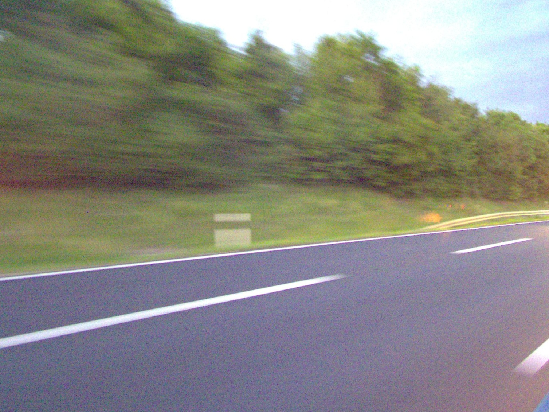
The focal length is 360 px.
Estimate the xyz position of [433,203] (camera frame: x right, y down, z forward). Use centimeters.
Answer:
(1193, -15, 2680)

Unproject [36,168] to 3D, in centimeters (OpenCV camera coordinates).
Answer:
(-775, -118, 1192)

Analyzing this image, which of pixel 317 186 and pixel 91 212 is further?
pixel 317 186

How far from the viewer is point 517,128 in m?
40.8

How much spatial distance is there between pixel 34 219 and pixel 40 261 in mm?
2773

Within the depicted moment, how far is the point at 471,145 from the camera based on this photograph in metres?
34.0

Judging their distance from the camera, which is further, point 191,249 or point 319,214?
point 319,214

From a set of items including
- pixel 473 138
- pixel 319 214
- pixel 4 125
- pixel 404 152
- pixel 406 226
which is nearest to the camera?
pixel 4 125

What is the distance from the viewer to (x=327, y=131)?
19.6 m

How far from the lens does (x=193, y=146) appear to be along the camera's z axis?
1582 cm

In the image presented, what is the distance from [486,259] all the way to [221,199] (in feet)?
34.7

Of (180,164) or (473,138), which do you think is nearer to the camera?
(180,164)

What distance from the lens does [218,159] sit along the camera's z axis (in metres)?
17.9

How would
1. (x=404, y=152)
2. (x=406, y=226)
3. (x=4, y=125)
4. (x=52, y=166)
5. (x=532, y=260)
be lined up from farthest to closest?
(x=404, y=152) → (x=406, y=226) → (x=52, y=166) → (x=4, y=125) → (x=532, y=260)

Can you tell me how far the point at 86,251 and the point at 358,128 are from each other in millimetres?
16531

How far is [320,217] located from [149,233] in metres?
8.48

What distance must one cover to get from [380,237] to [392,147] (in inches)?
453

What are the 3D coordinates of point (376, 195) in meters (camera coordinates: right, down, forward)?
(6.73, -0.68, 23.69)

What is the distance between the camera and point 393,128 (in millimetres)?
23407

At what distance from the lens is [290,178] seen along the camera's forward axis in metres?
20.6

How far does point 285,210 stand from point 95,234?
27.7 feet

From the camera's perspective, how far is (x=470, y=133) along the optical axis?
36785 millimetres

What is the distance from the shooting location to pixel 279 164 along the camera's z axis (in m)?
19.3
